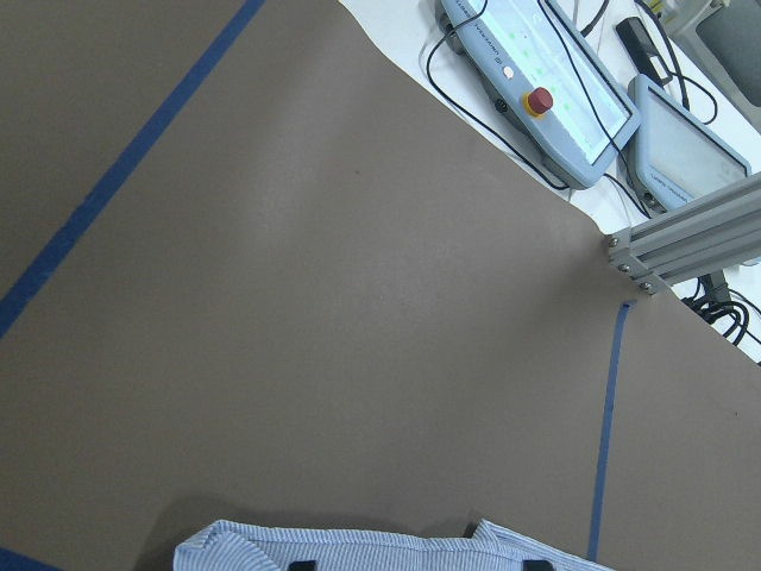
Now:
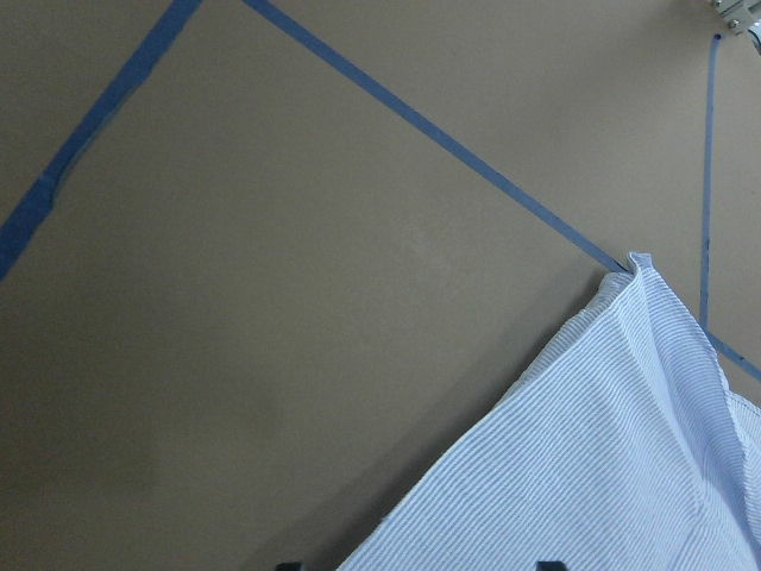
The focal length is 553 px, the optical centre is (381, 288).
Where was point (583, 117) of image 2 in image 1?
[422, 503]
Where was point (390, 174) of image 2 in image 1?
out of view
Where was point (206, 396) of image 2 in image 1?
out of view
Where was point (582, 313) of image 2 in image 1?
out of view
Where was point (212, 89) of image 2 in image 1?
out of view
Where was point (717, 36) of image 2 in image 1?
[625, 305]
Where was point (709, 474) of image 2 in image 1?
out of view
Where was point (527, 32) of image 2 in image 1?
[354, 409]
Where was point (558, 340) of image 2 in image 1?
out of view
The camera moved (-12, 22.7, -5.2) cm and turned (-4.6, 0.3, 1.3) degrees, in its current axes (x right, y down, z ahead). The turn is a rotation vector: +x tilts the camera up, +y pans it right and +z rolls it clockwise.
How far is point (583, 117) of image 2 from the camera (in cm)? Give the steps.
In image 1: (422, 503)
Lens distortion: small
With the camera's turn undone = (422, 503) rotated by (4.6, -0.3, -1.3) degrees = (422, 452)
Parallax in y = 452 - 117 = 335 px
Pixels from centre = 452 - 288 = 164 px
Depth = (focal length · move down - pixels from centre · move ahead) / parallax = (553 · 22.7 - 164 · (-5.2)) / 335 = (12553.1 - (-852.8)) / 335 = 13405.9 / 335 = 40.0 cm
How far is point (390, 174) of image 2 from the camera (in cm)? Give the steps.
In image 1: out of view, so can't triangulate
Estimated depth ≈ 28.9 cm
